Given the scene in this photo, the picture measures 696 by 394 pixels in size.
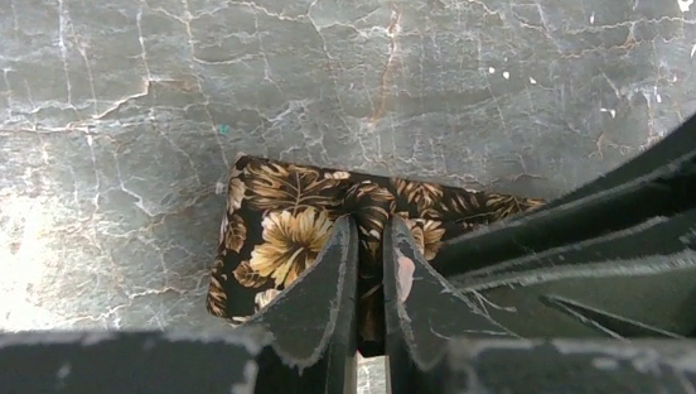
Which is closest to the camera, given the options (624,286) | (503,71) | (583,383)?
(583,383)

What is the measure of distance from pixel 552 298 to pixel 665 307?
1.14 inches

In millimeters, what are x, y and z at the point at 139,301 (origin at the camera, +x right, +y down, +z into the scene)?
(-63, 31, 170)

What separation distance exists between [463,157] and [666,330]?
0.092m

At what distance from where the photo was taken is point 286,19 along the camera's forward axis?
0.183 metres

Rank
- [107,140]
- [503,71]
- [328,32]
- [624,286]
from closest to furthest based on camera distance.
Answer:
1. [624,286]
2. [107,140]
3. [328,32]
4. [503,71]

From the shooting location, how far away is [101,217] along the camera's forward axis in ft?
0.545

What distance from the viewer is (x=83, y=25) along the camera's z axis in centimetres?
16.2

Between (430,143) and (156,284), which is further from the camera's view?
(430,143)

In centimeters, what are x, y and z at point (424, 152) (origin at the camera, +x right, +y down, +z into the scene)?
(2.9, -1.7, 20.4)

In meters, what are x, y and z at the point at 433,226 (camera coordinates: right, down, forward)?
(0.031, 0.011, 0.198)

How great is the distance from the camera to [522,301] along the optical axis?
0.512 ft

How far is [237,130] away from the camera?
179 millimetres

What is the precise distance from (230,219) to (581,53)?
0.546 feet

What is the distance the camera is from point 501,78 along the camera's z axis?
0.215 m

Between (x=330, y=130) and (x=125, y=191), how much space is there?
6.8 cm

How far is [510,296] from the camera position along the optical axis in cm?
15.6

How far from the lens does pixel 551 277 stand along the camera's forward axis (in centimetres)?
14.7

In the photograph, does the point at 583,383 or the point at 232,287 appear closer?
the point at 583,383

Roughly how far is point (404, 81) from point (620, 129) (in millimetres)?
112

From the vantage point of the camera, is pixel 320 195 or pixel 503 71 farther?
pixel 503 71

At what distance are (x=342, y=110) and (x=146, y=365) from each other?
0.163 metres

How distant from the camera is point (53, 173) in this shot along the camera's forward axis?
16.1 cm
